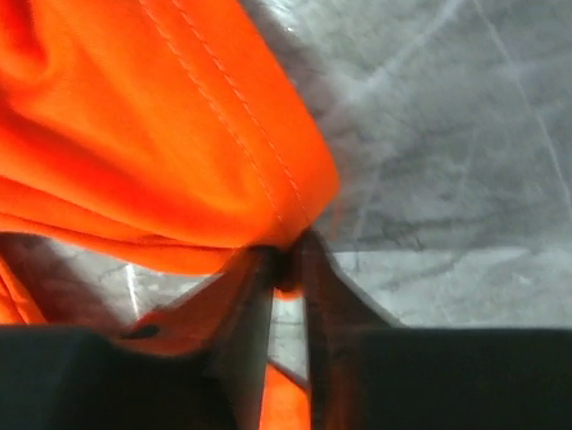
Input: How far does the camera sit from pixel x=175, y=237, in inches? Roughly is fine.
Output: 6 in.
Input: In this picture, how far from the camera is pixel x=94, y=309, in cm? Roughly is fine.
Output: 20 cm.
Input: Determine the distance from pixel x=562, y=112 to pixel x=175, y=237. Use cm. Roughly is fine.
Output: 11 cm.
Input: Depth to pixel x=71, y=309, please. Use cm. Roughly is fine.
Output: 20 cm.
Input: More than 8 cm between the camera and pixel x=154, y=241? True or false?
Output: True.
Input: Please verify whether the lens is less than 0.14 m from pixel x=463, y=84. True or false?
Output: True.
